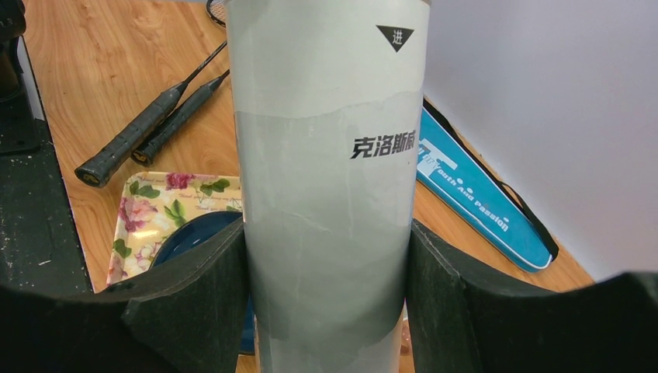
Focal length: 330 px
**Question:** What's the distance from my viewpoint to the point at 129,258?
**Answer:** Roughly 13.5 inches from the viewpoint.

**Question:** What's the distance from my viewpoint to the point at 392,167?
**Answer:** Roughly 3.7 inches from the viewpoint.

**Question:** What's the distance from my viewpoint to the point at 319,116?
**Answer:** Roughly 3.3 inches from the viewpoint.

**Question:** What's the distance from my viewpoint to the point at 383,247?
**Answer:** Roughly 4.0 inches from the viewpoint.

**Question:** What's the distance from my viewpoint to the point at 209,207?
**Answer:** Roughly 16.1 inches from the viewpoint.

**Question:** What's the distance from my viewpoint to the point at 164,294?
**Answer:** Roughly 2.7 inches from the viewpoint.

